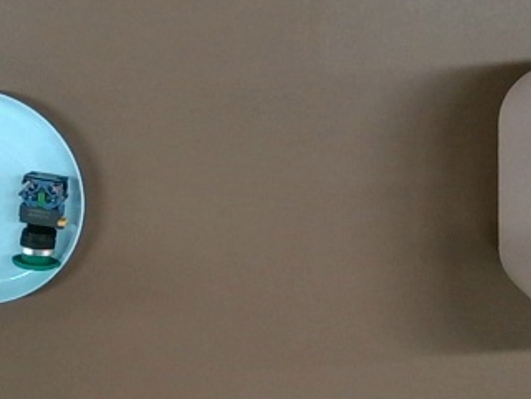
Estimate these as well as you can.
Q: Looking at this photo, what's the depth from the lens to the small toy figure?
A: That's 52.6 cm.
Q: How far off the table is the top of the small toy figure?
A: It reaches 2.9 cm.
